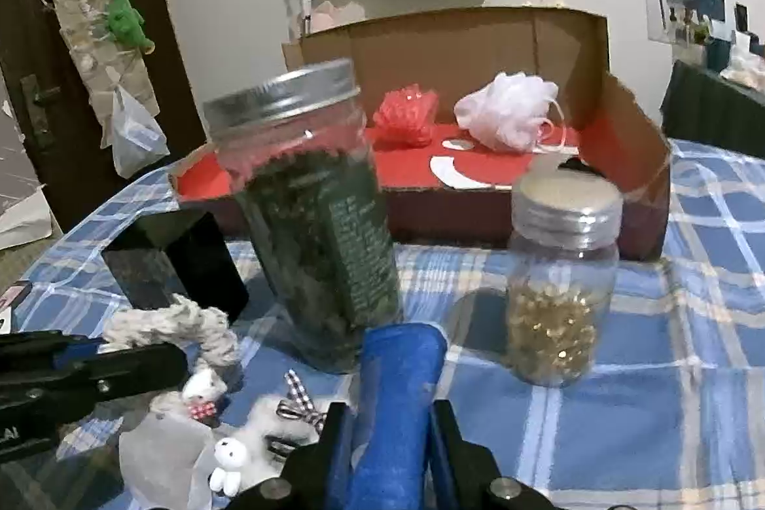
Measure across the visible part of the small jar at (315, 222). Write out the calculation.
Actual size: about 5.3 cm
Opposite edges: (252, 243), (383, 200)
Size in the image = sqrt((383 - 252)^2 + (243 - 200)^2) = 138 px
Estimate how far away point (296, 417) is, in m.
0.152
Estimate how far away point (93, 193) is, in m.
1.059
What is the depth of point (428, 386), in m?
0.124
